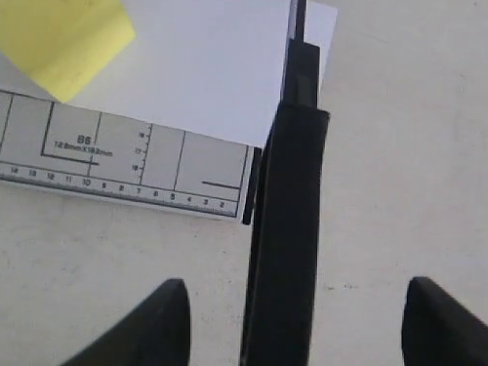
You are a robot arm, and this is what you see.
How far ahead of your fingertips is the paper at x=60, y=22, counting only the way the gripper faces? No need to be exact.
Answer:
Still 14 cm.
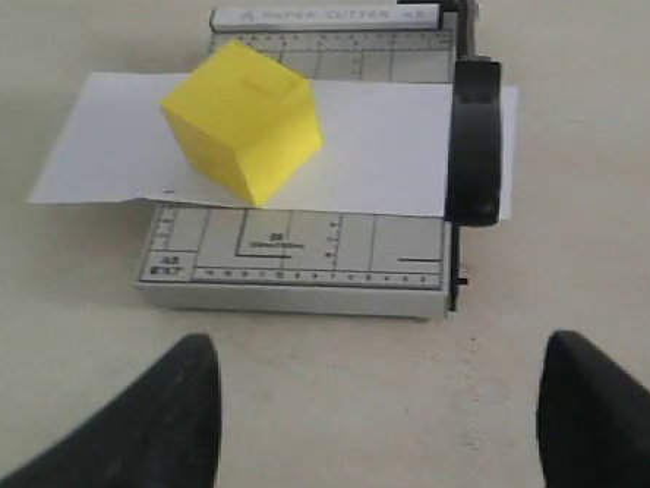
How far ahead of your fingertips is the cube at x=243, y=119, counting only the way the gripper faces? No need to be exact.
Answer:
Still 28 cm.
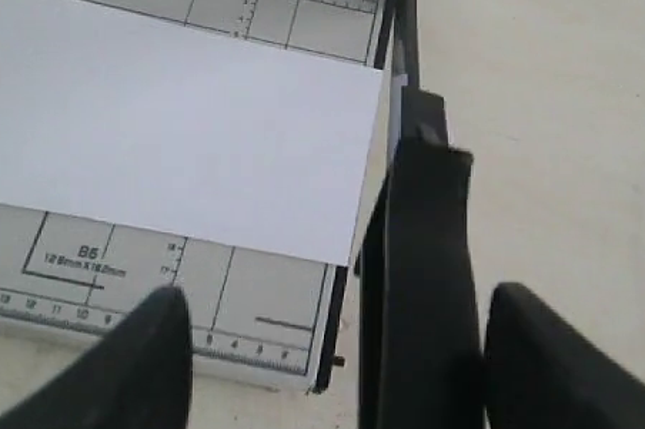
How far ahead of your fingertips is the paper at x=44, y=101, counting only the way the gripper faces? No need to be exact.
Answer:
Still 20 cm.
